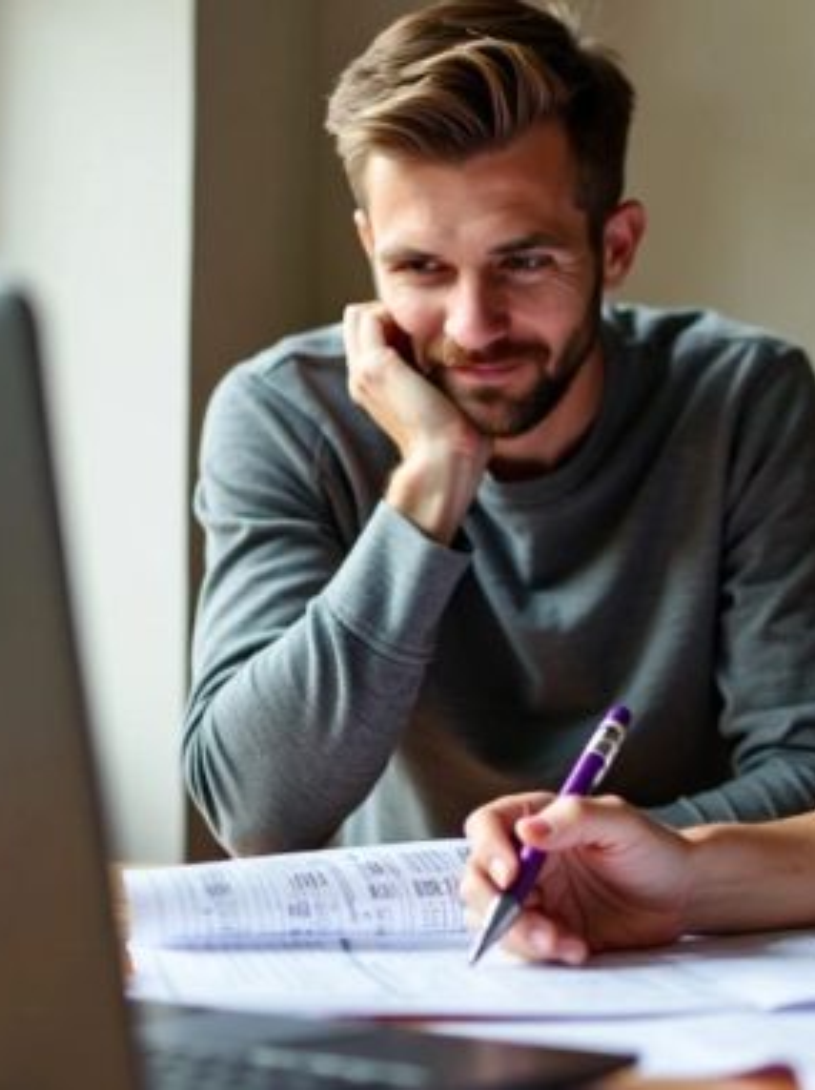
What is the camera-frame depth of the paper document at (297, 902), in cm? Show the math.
Opposite edges: (121, 895), (459, 891)
Actual size across the view ≈ 15.3 cm
Size in the image = sqrt((459 - 121)^2 + (895 - 891)^2) = 338 px
Focal length ≈ 4100 px
Depth = focal length * actual size / size in the image = 4100 * 15.3 / 338 = 185.6 cm
